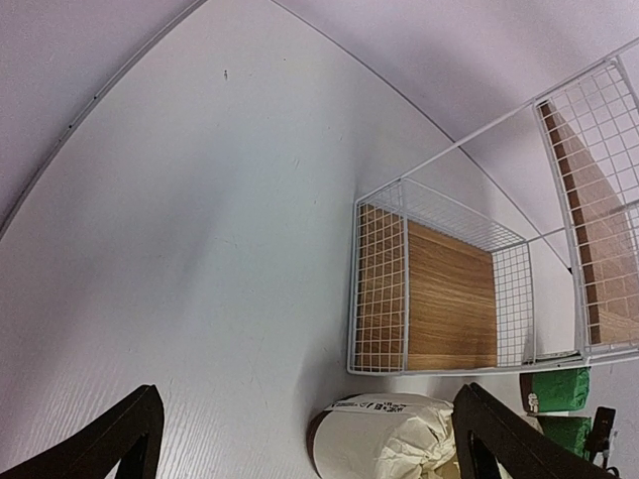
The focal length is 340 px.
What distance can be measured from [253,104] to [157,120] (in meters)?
0.115

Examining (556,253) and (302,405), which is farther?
(556,253)

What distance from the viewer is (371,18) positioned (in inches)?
17.86

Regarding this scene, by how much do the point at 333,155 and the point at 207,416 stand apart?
1.051 ft

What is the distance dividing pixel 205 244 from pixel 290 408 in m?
0.175

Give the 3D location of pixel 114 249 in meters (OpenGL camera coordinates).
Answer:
(-0.172, -0.009, -0.254)

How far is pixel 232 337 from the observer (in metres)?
0.291

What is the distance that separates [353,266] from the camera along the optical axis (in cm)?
38.5

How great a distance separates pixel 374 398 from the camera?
29.0cm

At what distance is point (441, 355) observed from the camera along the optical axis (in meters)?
0.410

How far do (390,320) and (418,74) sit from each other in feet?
1.345

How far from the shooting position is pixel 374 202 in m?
0.422

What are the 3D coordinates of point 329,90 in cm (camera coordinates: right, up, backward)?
(1.5, 20.6, -44.5)

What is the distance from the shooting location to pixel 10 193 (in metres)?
0.207

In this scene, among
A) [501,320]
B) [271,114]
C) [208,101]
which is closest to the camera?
[208,101]

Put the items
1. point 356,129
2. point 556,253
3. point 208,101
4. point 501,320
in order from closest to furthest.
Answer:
point 208,101 → point 356,129 → point 501,320 → point 556,253

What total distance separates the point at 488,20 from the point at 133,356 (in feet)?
1.978

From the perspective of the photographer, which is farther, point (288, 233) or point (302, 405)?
point (288, 233)

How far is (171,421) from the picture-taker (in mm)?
241

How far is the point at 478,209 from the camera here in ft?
1.890

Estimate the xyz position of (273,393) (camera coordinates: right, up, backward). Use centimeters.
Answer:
(-4.2, -14.3, -29.6)

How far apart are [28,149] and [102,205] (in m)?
0.086

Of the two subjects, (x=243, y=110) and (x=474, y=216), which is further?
(x=474, y=216)
